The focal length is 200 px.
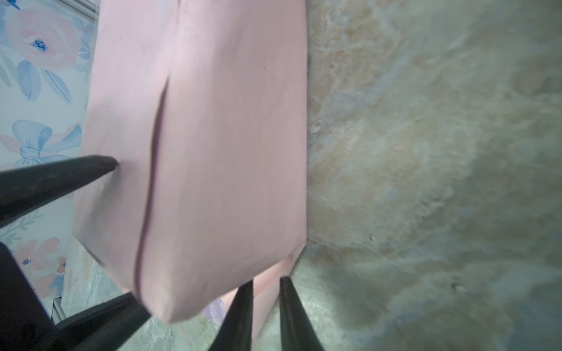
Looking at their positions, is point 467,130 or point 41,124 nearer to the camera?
point 467,130

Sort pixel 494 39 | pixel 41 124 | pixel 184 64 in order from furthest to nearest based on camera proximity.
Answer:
1. pixel 41 124
2. pixel 494 39
3. pixel 184 64

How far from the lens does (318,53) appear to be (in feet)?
0.41

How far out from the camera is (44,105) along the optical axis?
49.4 cm

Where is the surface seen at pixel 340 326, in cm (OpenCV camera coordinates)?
(3.8, 7.3, 10.1)

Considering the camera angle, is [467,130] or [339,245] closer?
[467,130]

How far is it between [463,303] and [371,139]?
7.2 centimetres

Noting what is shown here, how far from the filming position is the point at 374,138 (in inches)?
3.96

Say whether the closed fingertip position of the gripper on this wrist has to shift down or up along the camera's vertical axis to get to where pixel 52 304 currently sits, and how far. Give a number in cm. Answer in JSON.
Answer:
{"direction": "down", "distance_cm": 25.6}

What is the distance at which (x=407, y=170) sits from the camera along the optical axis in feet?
0.30

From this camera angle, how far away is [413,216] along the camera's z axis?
0.09 meters

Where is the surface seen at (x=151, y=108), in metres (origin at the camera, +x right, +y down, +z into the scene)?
(-0.037, -0.020, 0.063)

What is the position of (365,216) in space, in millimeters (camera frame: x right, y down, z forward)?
(50, 20, 99)

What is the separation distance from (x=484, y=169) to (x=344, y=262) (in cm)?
6.8

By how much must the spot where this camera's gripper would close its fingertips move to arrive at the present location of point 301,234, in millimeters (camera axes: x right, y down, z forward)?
(21, -20, 15)

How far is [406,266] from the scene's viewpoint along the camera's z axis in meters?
0.09

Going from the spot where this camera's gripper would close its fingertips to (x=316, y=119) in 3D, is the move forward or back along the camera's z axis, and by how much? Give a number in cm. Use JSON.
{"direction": "forward", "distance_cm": 2.6}

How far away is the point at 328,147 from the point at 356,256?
5.6cm

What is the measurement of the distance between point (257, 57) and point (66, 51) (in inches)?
29.76

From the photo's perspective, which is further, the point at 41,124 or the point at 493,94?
the point at 41,124

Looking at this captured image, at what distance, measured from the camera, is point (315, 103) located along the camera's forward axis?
122mm

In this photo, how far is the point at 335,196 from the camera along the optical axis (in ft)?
0.36

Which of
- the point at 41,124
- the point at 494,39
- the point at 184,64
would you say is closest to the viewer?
the point at 184,64

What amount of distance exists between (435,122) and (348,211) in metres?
0.05

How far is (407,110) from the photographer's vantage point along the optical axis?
94 mm

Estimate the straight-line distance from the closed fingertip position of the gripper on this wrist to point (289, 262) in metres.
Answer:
0.03
